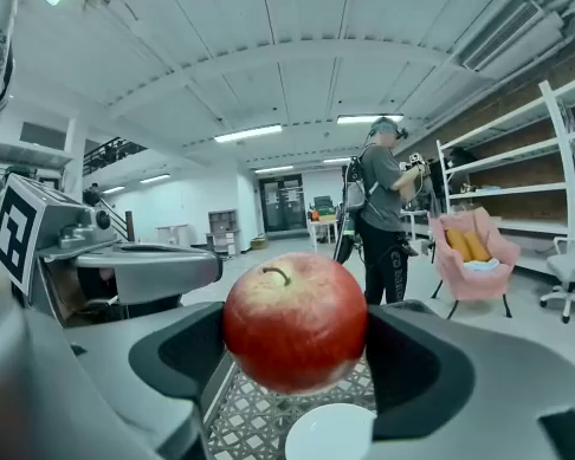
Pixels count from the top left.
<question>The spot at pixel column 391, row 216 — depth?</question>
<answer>approx. 0.94 m</answer>
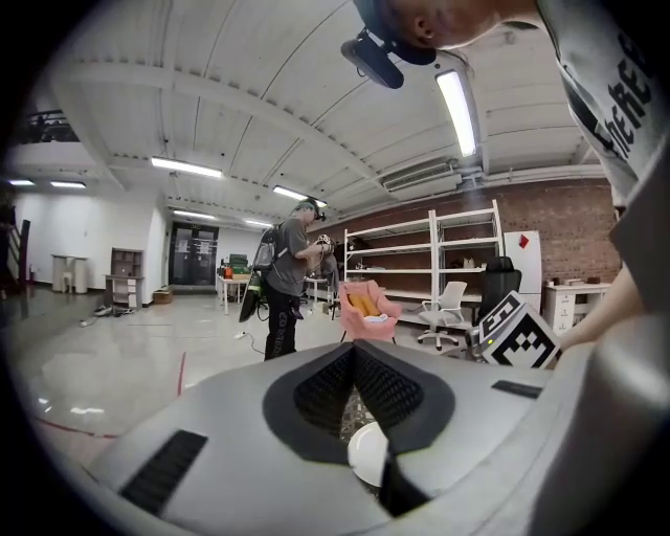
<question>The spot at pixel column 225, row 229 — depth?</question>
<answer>approx. 4.06 m</answer>
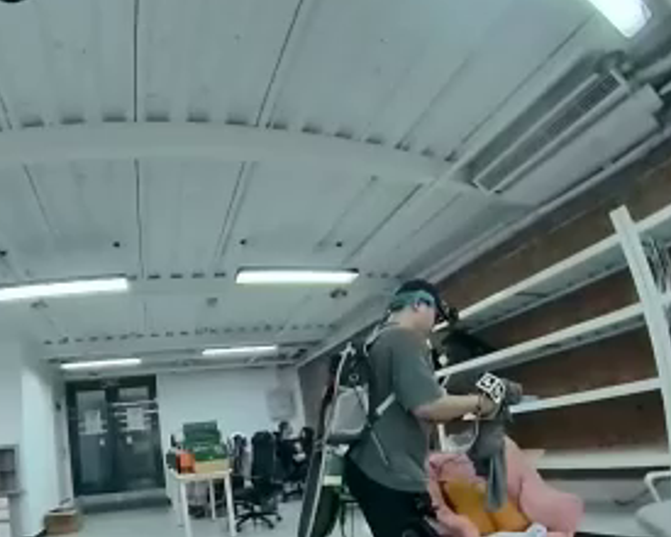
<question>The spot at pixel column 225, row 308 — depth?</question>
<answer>approx. 4.28 m</answer>
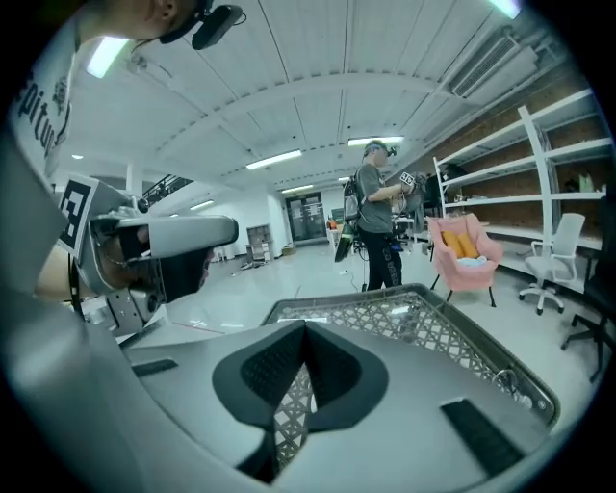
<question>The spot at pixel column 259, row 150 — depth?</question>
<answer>approx. 2.66 m</answer>
